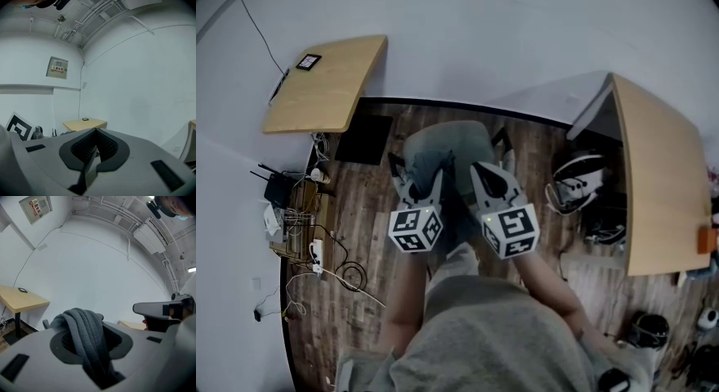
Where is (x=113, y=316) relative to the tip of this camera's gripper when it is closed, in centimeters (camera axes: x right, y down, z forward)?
(26.3, 31.5, 81.1)

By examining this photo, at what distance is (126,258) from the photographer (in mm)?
1046

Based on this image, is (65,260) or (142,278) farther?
(142,278)

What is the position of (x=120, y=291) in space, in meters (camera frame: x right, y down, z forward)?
(0.380, -0.042, 0.964)

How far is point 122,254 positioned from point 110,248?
11.04 inches

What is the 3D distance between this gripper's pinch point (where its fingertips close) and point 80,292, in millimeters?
705

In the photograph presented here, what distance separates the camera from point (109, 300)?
901 millimetres

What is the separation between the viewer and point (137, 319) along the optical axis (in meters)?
1.112

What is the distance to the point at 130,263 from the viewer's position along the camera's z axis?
1.065 meters

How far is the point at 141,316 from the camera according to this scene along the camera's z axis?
1157 millimetres

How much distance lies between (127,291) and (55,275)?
1.199 meters

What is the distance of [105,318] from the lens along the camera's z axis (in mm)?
879

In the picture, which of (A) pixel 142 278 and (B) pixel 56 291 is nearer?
(B) pixel 56 291

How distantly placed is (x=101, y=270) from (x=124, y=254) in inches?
27.63

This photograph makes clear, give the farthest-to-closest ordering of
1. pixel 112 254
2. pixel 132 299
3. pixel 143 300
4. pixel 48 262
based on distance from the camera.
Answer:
pixel 143 300 → pixel 132 299 → pixel 112 254 → pixel 48 262

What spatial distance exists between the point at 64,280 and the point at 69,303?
12.71 inches

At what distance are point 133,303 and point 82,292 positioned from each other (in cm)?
98.4

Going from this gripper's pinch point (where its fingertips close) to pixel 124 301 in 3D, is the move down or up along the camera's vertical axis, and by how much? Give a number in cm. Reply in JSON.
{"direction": "down", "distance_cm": 7.7}

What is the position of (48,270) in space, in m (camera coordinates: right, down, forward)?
(-0.720, -0.347, 0.624)

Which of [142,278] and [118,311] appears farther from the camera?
[142,278]

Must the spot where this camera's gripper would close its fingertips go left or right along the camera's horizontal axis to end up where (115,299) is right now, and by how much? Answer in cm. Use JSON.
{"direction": "right", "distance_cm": 29.9}

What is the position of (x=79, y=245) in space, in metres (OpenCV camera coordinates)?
(-0.291, -0.810, 0.764)

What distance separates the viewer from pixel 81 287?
77.4 centimetres

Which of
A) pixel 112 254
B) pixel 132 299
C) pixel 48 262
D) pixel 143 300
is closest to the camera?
pixel 48 262

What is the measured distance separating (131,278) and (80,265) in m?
0.969

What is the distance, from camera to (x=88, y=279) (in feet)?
2.639

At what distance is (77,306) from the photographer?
0.754 meters
